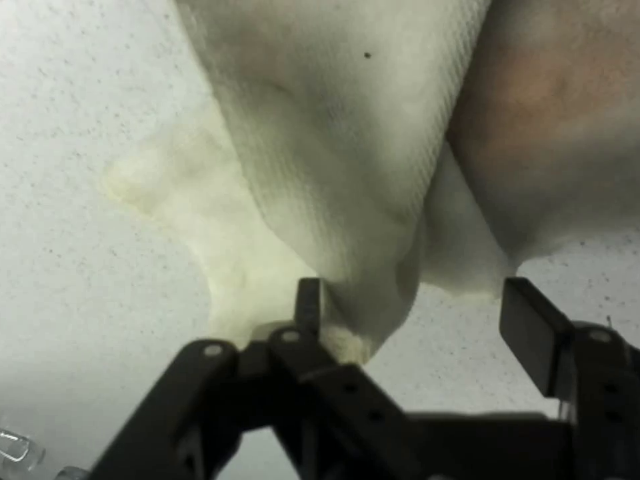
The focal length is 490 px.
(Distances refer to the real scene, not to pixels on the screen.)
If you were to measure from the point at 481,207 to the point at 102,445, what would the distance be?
0.512 meters

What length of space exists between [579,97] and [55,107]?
22.7 centimetres

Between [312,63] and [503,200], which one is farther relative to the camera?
[503,200]

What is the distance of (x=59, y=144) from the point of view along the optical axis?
25.0 centimetres

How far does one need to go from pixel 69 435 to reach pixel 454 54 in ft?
1.899

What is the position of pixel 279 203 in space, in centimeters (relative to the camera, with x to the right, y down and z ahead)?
(-1.3, -1.2, 15.9)

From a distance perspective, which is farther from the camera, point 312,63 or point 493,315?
point 493,315

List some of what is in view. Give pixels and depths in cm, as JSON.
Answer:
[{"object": "cloth", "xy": [343, 147], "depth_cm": 16.8}]

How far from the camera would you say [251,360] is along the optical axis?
120 millimetres

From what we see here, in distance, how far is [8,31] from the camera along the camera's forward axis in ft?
0.702

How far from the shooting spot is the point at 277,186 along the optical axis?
0.158m

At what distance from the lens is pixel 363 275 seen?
15.9cm

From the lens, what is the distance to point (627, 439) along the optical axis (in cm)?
8.0

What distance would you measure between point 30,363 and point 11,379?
0.057m

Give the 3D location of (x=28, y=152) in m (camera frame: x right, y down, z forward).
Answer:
(-0.156, -0.047, 0.261)

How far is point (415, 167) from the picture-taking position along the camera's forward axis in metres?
0.167

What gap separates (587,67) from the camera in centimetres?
16.0

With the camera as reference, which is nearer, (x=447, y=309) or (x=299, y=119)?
(x=299, y=119)
